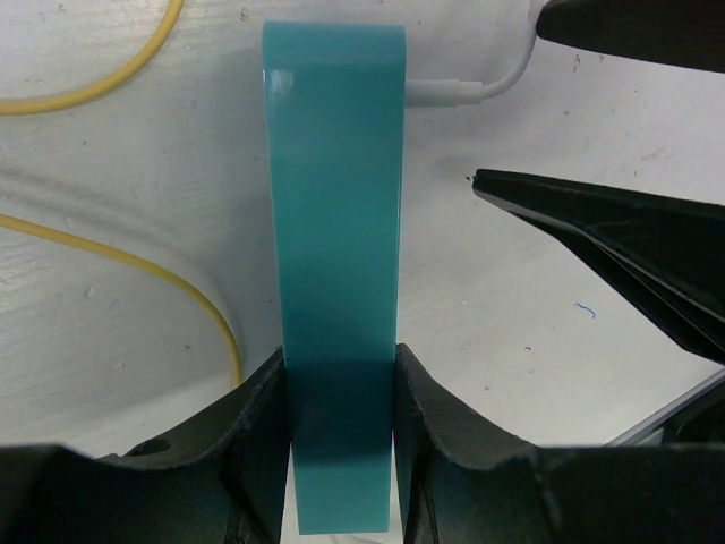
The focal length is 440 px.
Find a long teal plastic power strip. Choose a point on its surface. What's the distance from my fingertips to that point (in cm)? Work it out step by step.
Where the fingertips would meet: at (345, 348), depth ~ 14.8 cm
Long teal plastic power strip: at (333, 76), depth ~ 9.3 cm
Ahead = object depth - fingertip depth = 9.3 - 14.8 = -5.5 cm
Right of the fingertips ~ 0.0 cm
Down from the fingertips ~ -6.7 cm
Distance = sqrt(ahead**2 + right**2 + down**2) = sqrt((-5.5)**2 + 0.0**2 + (-6.7)**2) = 8.7 cm
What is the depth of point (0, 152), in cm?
11.2
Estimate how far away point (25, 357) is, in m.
0.132
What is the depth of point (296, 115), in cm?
9.6
